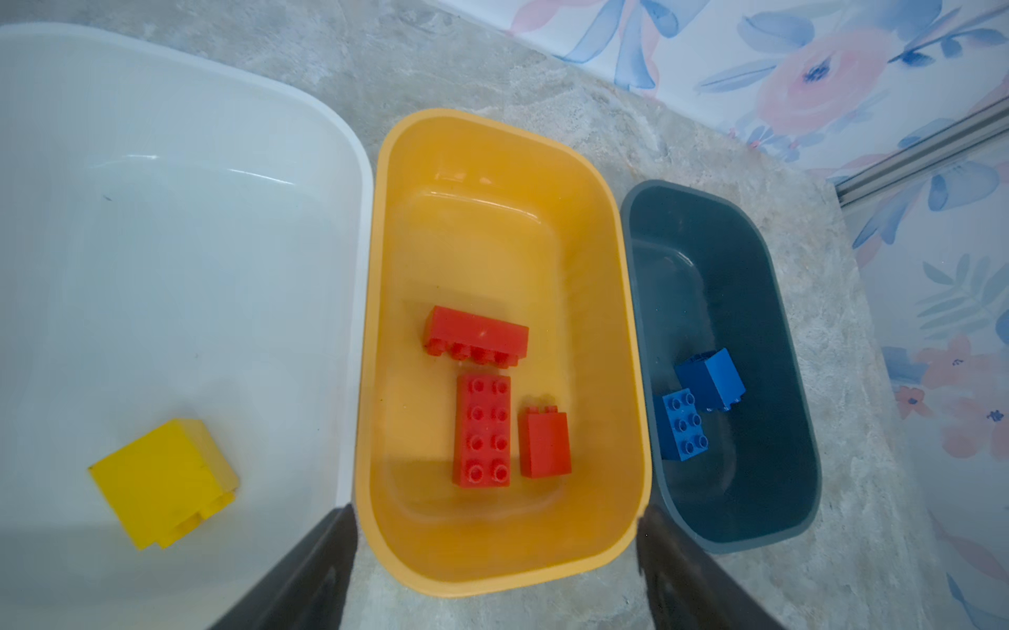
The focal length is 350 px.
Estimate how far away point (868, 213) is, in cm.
56.4
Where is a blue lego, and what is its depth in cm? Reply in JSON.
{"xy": [709, 375], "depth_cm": 29.2}
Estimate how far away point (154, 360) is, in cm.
18.3
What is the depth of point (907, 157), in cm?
51.0
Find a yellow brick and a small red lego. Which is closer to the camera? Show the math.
Yellow brick: at (166, 482), depth ≈ 15.0 cm
Small red lego: at (485, 339), depth ≈ 22.1 cm
Comparison: 15.0 < 22.1
Answer: yellow brick
